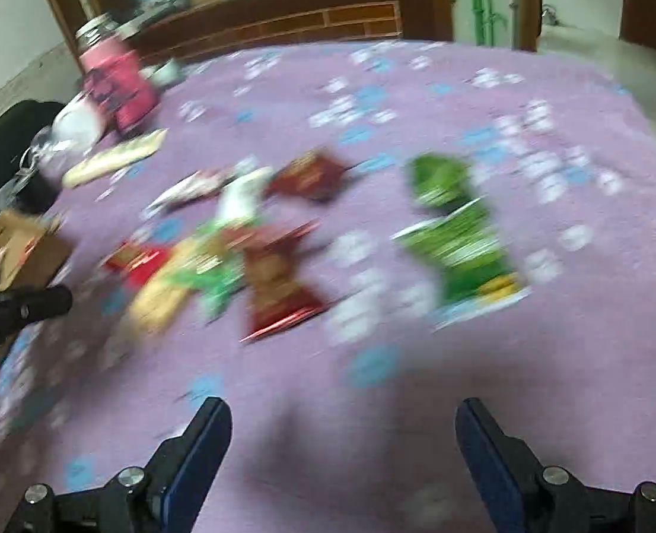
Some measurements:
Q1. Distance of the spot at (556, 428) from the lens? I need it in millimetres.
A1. 127 millimetres

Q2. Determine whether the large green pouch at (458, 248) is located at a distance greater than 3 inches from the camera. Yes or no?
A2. Yes

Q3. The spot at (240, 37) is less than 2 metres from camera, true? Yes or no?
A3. Yes

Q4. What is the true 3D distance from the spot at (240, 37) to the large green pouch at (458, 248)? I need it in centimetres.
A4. 111.6 centimetres

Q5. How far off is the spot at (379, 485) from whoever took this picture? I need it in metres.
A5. 0.132 metres

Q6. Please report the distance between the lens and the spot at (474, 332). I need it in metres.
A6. 0.168 metres

